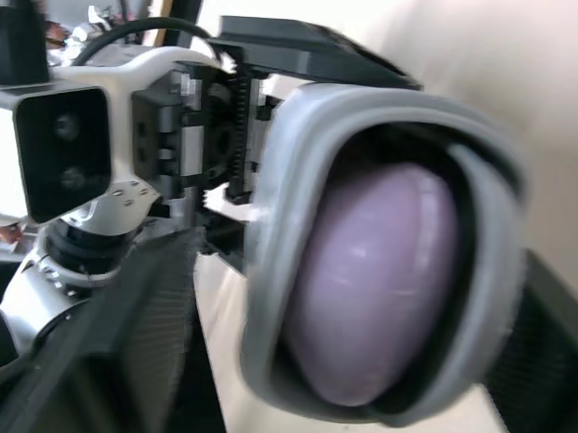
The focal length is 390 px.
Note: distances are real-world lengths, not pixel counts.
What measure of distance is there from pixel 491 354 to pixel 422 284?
18 millimetres

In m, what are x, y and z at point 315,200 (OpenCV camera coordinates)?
(0.004, -0.003, 0.064)

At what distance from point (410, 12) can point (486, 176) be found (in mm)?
154

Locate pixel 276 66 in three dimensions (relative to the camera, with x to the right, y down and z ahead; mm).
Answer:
(-4, -45, 116)

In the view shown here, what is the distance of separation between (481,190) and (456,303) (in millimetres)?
18

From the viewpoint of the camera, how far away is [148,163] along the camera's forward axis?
0.146 meters

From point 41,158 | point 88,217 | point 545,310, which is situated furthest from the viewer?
point 88,217

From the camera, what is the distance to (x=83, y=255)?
0.945 feet

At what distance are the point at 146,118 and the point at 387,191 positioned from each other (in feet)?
0.347

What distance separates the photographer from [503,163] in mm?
71

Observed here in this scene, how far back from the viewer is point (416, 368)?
6.5 cm

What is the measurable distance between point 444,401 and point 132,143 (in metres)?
0.133

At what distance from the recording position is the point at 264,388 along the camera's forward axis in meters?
0.070

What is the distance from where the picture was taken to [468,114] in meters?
0.068

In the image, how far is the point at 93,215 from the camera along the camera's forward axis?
0.878 ft

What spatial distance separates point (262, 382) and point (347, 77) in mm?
74

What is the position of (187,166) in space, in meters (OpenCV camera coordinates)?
(-0.037, -0.018, 0.142)

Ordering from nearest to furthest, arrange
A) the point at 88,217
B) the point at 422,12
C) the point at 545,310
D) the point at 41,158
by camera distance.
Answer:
the point at 545,310, the point at 41,158, the point at 422,12, the point at 88,217

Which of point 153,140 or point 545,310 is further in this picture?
point 153,140

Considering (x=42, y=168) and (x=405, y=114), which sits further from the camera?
(x=42, y=168)

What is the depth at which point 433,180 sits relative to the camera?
63 mm

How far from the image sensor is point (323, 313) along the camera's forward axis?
0.204 ft

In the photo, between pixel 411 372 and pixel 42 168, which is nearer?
pixel 411 372
